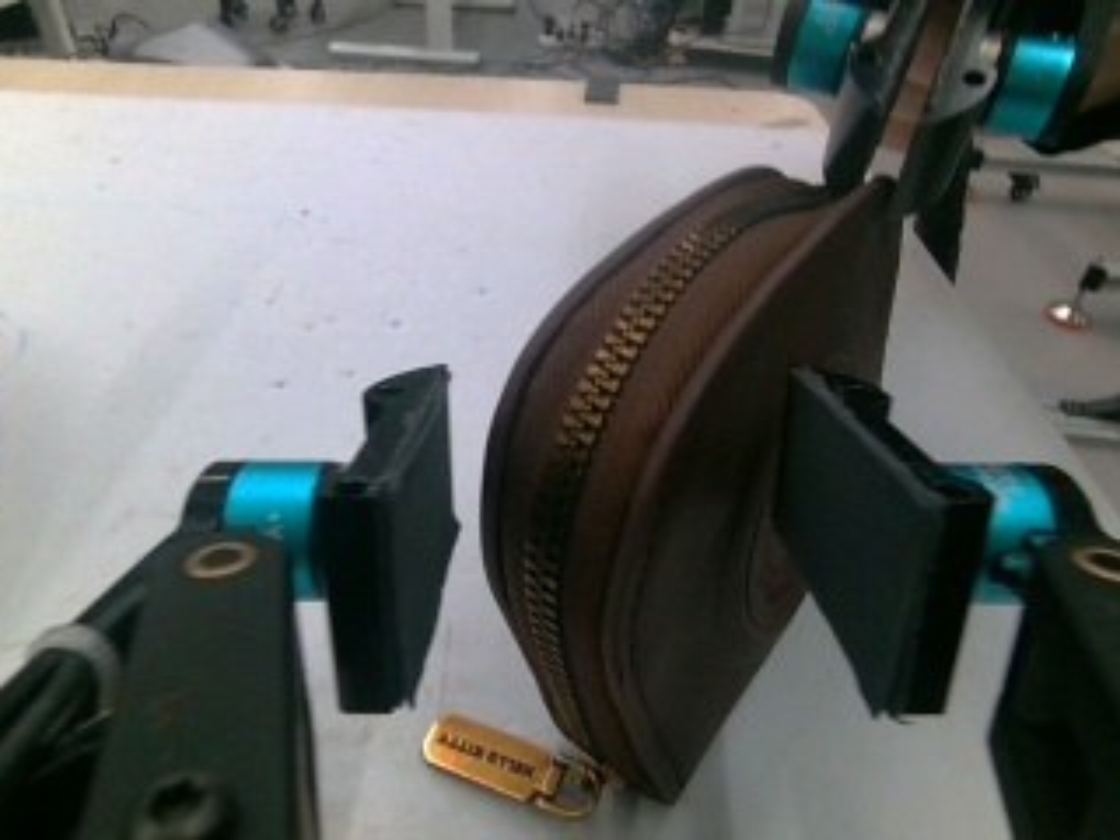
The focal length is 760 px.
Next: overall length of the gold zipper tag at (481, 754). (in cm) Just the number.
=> 3.3
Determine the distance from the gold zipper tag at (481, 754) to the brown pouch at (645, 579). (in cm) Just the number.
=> 7.0
